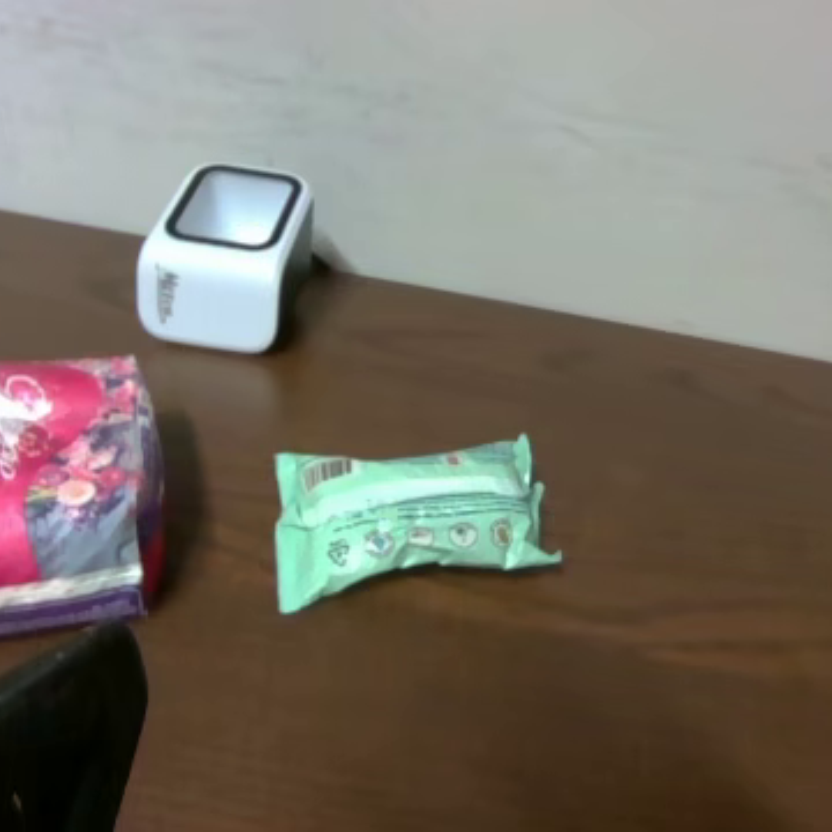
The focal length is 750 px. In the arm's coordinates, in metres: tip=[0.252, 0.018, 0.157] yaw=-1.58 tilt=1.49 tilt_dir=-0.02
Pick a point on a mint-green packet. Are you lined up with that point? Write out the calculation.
Mint-green packet: pixel (382, 516)
Spot straight below the gripper: below the picture
Offset right in the picture ≈ -0.041 m
Offset up in the picture ≈ 0.193 m
Picture right, in the arm's axes = (cos(yaw), sin(yaw)) = (cos(-1.58), sin(-1.58)) = (-0.009, -1.000)
Picture up, in the arm's axes = (-sin(yaw), cos(yaw)) = (1.000, -0.009)
Move = offset right × picture right + offset up × picture up = -0.041 × (-0.009, -1.000) + 0.193 × (1.000, -0.009) = (0.193, 0.039) m
Target = tip + move = (0.252, 0.018) + (0.193, 0.039) = (0.445, 0.057) m
Distance to move = √(0.193² + 0.039²) = 0.197 m
Lined up (within 0.02 m)? 0.197 ≥ 0.02, so no
